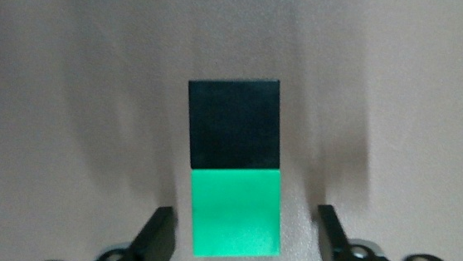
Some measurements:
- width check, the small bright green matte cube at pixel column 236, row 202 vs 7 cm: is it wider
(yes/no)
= No
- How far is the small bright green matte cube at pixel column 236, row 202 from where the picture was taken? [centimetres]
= 12.3
